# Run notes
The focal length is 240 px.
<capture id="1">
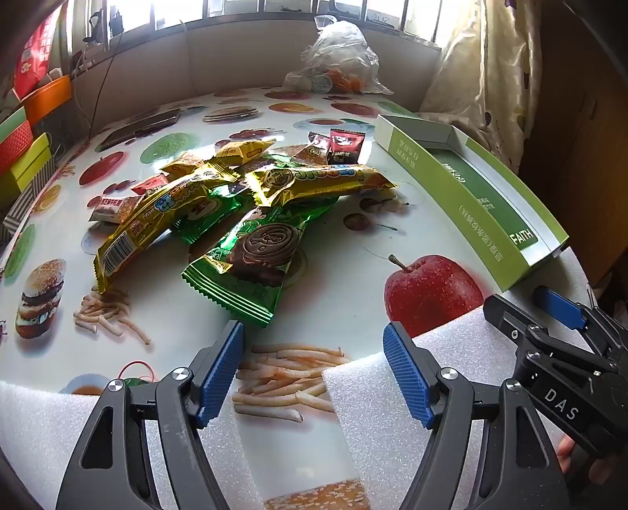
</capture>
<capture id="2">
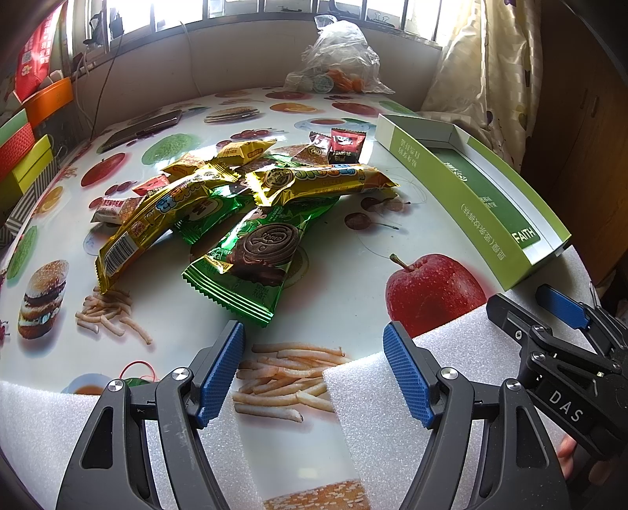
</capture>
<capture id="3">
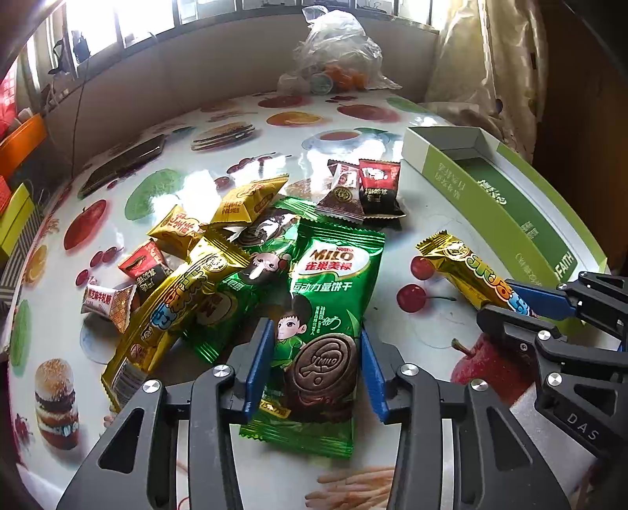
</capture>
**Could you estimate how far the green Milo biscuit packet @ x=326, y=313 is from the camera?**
11.5 cm

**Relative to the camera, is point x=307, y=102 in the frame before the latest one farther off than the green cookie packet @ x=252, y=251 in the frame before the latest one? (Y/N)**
Y

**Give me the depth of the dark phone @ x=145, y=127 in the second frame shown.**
30.2 cm

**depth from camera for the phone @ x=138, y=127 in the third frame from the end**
29.8 cm

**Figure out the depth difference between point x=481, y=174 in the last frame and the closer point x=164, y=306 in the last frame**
11.3 cm

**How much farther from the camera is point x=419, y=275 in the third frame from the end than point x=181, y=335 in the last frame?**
4.0 cm

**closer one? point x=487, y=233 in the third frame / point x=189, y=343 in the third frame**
Point x=189, y=343 in the third frame

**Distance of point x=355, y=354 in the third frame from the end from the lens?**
12.1 cm

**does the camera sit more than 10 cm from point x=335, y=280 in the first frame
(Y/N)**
Y

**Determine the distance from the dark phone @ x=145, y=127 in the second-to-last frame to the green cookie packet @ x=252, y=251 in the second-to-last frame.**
39.0 cm

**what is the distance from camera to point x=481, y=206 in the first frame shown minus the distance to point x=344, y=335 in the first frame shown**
3.4 cm

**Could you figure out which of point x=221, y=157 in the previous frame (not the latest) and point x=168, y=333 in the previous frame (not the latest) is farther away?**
Point x=221, y=157 in the previous frame (not the latest)

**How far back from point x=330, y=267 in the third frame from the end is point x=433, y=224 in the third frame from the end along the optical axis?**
3.5 cm

